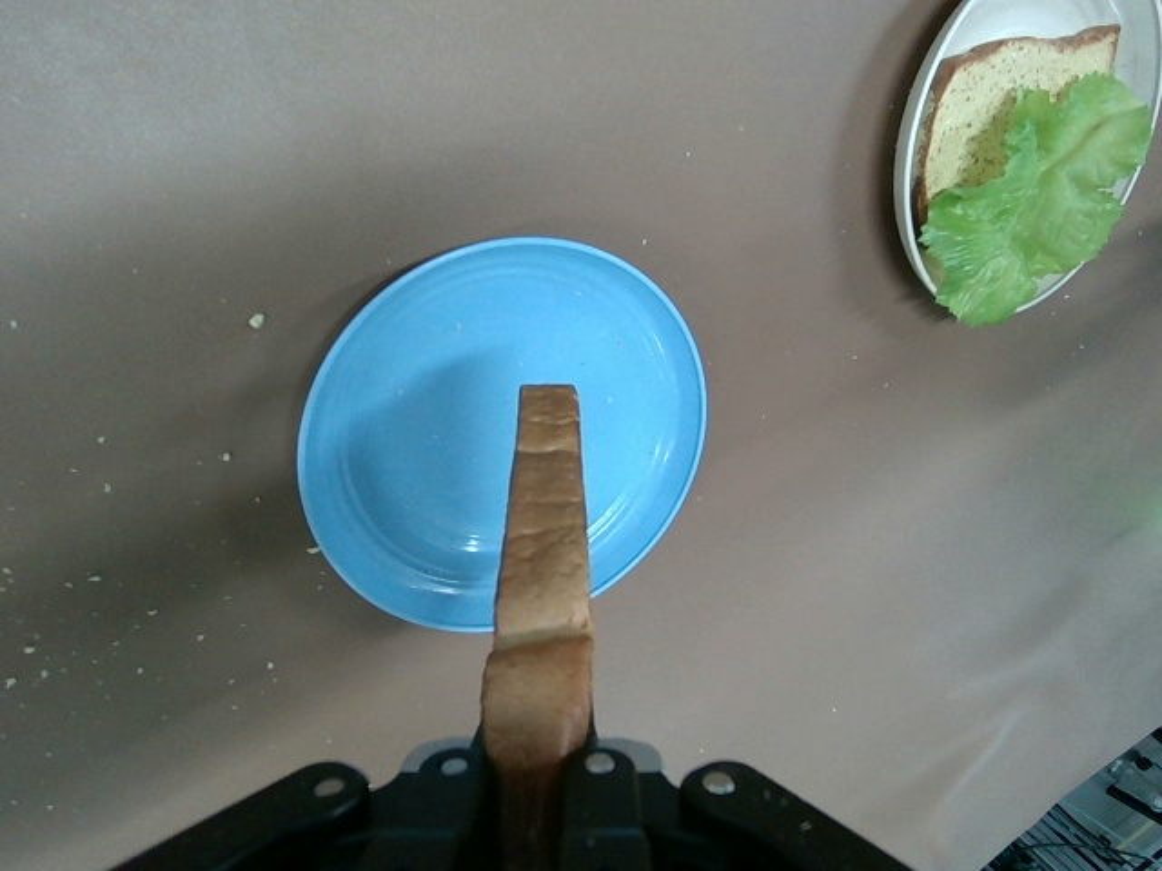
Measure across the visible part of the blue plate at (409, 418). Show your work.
Actual size ≈ 19.7 cm
Opposite edges: (301, 495), (700, 365)
Apparent size = √((700 − 301)² + (495 − 365)²) = 420 px
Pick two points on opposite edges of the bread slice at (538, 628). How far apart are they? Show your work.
Actual size ≈ 1.8 cm
Opposite edges: (496, 627), (590, 630)
Apparent size = √((590 − 496)² + (630 − 627)²) = 94 px
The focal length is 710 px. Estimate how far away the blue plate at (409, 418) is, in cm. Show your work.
Distance = focal length × actual size ÷ apparent size = 710 × 19.7 ÷ 420 = 33.3 cm
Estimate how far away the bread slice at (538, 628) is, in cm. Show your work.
Distance = focal length × actual size ÷ apparent size = 710 × 1.8 ÷ 94 = 13.6 cm
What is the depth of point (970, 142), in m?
0.37
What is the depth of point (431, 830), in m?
0.10
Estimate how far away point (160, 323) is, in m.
0.27
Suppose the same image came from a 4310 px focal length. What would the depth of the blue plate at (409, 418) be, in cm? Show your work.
Distance = focal length × actual size ÷ apparent size = 4310 × 19.7 ÷ 420 = 202.2 cm
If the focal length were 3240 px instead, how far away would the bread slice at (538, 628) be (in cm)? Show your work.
Distance = focal length × actual size ÷ apparent size = 3240 × 1.8 ÷ 94 = 62.0 cm
